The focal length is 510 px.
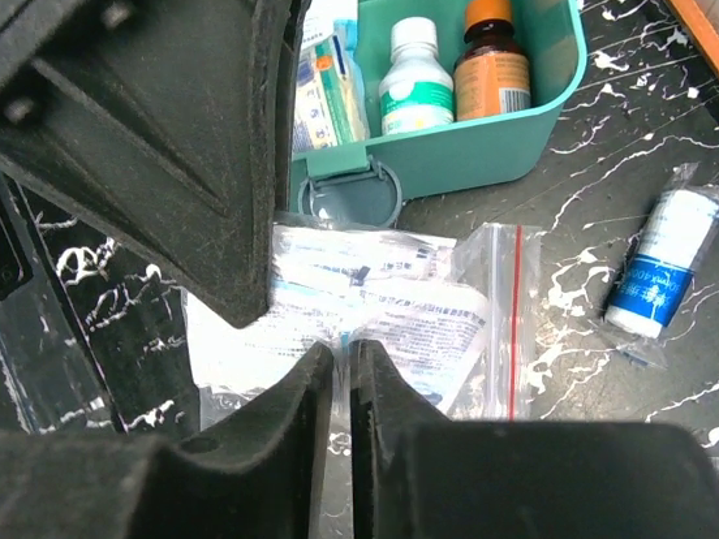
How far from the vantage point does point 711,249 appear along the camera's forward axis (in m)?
0.30

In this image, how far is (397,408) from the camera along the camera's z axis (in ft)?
0.29

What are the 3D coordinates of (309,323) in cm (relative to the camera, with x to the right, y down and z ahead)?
(-1.4, 1.6, 14.8)

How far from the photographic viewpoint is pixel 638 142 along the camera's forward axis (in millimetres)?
313

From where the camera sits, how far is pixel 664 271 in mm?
275

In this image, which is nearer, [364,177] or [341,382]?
[341,382]

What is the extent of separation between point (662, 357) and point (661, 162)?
0.12 m

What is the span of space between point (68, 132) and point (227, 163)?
3.5 centimetres

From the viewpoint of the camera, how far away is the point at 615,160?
315 millimetres

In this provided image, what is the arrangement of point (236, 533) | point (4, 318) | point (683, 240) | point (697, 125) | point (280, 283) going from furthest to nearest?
point (4, 318)
point (697, 125)
point (683, 240)
point (280, 283)
point (236, 533)

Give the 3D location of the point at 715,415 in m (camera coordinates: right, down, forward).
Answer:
(0.208, 0.085, 0.288)

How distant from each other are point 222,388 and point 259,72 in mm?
90

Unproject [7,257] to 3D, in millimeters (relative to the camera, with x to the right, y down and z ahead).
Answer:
(-281, -10, 411)

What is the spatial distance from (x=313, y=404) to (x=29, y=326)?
387 millimetres

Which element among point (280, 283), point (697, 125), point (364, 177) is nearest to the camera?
point (280, 283)

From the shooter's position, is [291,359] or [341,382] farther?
[341,382]

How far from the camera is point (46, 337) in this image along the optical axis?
400 mm

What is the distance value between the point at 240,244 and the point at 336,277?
0.03 metres

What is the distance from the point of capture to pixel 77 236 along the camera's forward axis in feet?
1.31

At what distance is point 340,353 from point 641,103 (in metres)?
0.28

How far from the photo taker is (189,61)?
0.356 feet

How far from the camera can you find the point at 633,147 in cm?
31.3

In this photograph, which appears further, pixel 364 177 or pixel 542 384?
pixel 542 384
